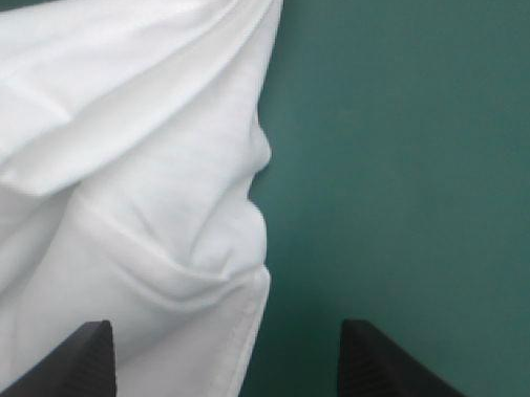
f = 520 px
forward gap from fingertips along the tool axis to the white cloth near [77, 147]: 0.026 meters.
the white cloth L/R of the jaws: Left.
Wrist camera up/down from the gripper axis toward the white cloth: Up.
